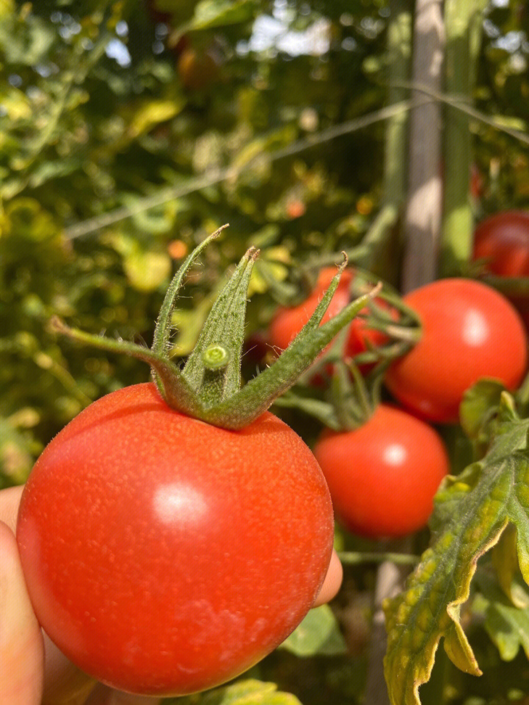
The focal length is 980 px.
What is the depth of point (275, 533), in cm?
15.2
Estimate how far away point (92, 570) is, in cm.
15.0
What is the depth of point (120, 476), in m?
0.151
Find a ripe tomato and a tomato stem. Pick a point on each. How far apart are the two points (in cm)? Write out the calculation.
Ripe tomato: at (171, 542), depth ~ 14.8 cm
Tomato stem: at (223, 350), depth ~ 15.6 cm
Gap across the image ~ 3.0 cm
Depth gap = 15.6 - 14.8 = 0.8 cm
Straight-line distance = sqrt(gap across the image**2 + depth gap**2) = sqrt(3.0**2 + 0.8**2) = 3.1 cm
